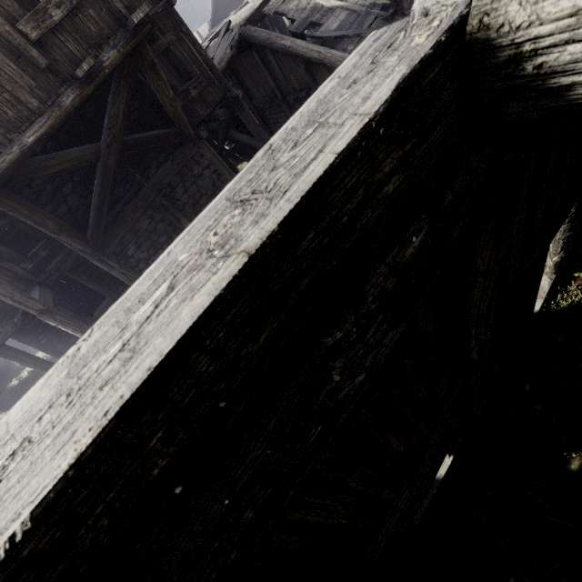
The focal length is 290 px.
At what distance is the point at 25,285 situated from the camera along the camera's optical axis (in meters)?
10.1

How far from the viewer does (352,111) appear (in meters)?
0.75

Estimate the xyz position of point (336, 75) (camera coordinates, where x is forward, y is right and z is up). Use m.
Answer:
(0.98, 0.16, 0.73)

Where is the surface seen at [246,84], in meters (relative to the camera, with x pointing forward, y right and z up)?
(15.18, -2.30, 10.79)

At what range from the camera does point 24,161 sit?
5.89 m

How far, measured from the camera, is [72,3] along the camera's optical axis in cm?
560

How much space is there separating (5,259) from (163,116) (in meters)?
7.02

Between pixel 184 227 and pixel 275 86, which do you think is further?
pixel 275 86

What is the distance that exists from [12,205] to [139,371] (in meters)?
8.24

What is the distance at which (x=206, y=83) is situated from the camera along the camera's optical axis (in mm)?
9539

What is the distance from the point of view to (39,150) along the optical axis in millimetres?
7477

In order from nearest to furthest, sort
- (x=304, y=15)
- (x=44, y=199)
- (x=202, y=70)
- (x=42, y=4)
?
(x=42, y=4) → (x=44, y=199) → (x=202, y=70) → (x=304, y=15)

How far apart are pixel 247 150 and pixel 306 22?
6.28 metres

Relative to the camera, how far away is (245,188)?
32.4 inches

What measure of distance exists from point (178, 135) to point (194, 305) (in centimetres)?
1031

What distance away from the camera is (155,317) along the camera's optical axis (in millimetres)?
658

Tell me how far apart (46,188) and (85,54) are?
3661 millimetres

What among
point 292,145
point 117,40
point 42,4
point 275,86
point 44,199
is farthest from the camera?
point 275,86

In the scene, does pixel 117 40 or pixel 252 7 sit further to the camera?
pixel 252 7

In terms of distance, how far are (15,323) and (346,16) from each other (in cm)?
1711

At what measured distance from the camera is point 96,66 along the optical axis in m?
6.05

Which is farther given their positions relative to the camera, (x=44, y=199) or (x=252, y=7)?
(x=252, y=7)

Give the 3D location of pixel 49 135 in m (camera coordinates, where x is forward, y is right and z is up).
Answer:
(5.97, -4.96, 3.20)
